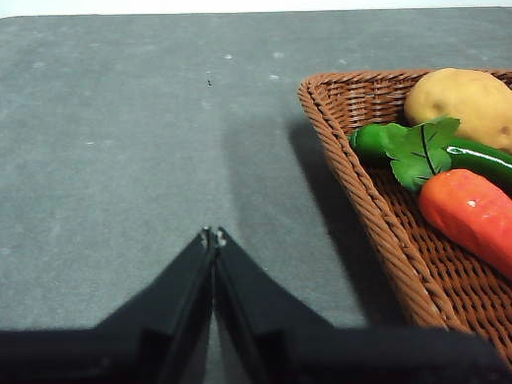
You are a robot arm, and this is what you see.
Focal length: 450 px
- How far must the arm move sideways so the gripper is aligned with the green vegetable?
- right by 18.6 centimetres
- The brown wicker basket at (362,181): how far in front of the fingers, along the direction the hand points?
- 11.3 centimetres
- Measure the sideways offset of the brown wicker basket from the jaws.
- right by 8.3 centimetres
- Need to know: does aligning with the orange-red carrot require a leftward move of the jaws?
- no
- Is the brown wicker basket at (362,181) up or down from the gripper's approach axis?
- down
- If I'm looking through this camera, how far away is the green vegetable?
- 31.3 centimetres
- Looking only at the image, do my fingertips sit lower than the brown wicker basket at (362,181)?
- yes
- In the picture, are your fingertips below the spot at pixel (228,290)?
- no
